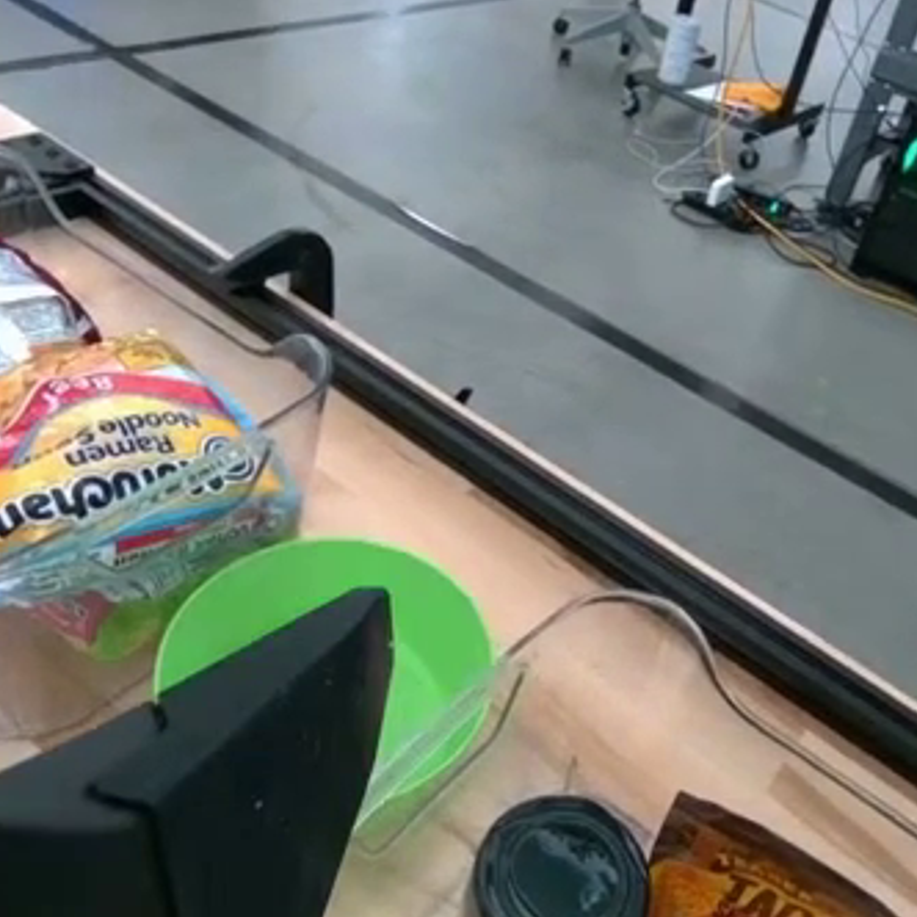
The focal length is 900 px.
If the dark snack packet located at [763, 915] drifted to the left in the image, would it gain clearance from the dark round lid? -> No
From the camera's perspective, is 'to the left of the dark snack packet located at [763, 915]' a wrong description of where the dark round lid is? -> No
